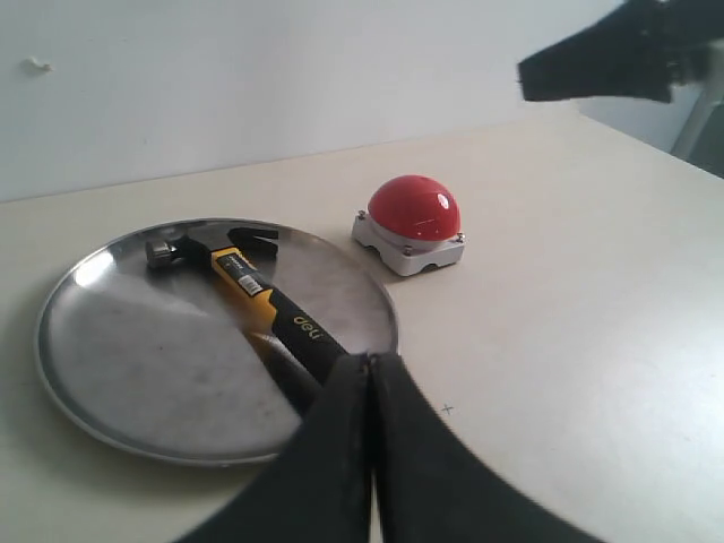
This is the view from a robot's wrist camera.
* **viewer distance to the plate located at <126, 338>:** 40.6 centimeters
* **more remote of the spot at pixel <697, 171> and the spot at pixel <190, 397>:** The spot at pixel <697, 171>
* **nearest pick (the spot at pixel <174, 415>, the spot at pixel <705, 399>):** The spot at pixel <174, 415>
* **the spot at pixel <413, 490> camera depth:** 6.9 centimeters
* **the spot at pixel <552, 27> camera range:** 88.5 centimeters
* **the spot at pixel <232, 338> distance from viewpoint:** 42.2 centimeters
